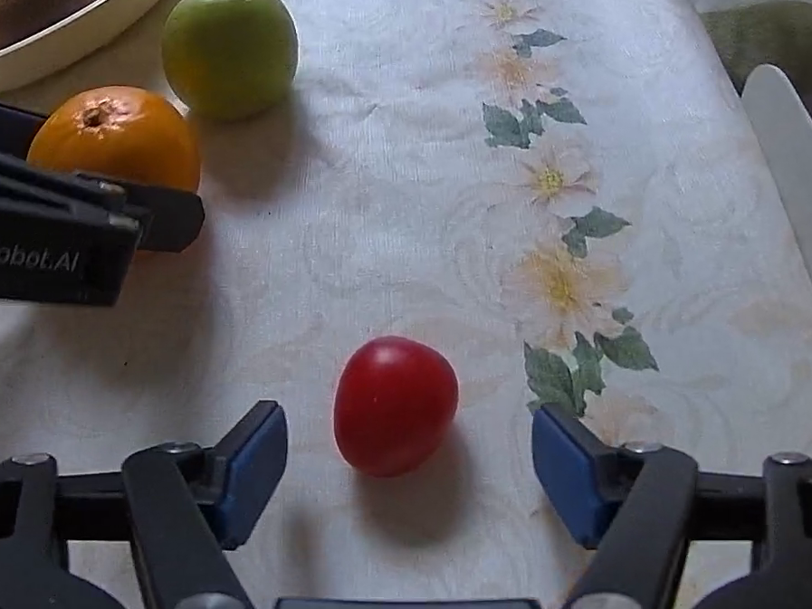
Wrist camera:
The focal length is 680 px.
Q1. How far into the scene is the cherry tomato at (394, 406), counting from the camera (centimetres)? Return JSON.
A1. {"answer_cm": 15.4}

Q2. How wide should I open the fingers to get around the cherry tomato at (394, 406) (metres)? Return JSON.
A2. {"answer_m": 0.029}

